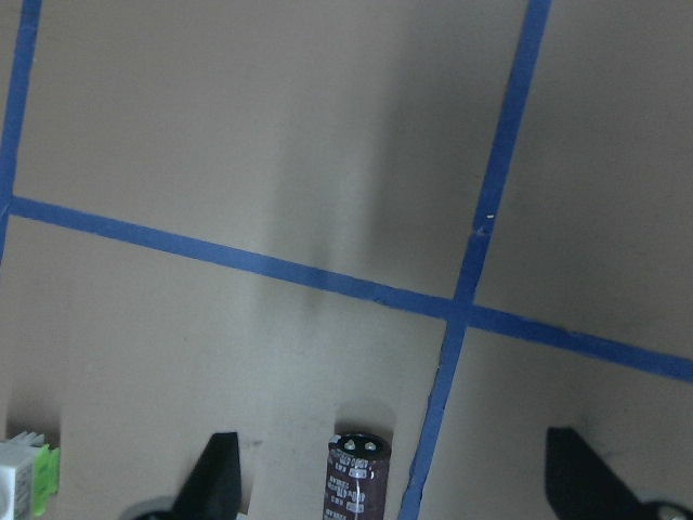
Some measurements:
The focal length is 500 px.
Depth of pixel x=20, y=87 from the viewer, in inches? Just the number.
9.8
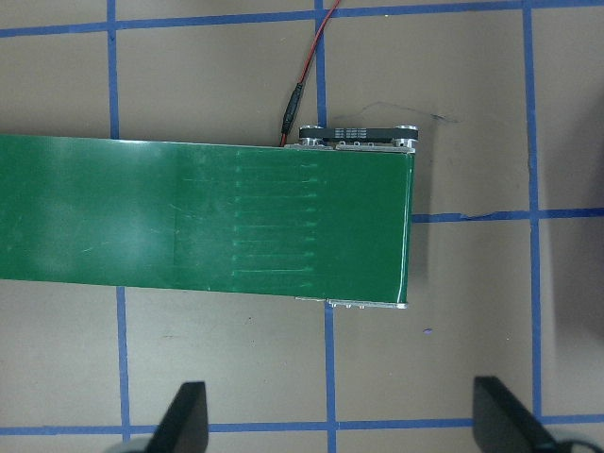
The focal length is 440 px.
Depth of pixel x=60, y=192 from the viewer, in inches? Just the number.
17.6
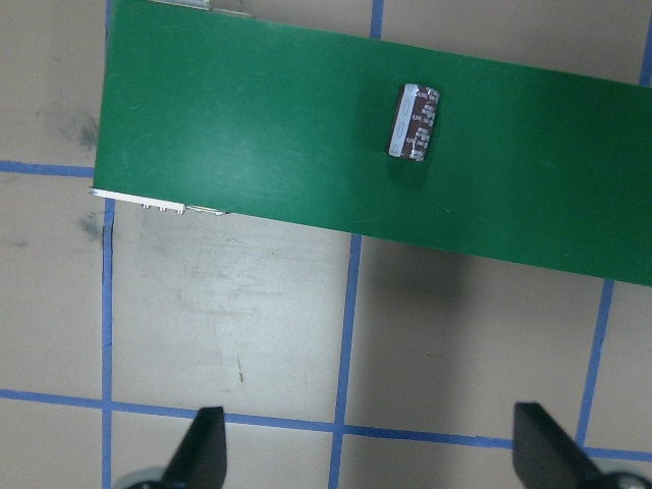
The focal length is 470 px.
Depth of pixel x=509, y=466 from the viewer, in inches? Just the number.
18.9
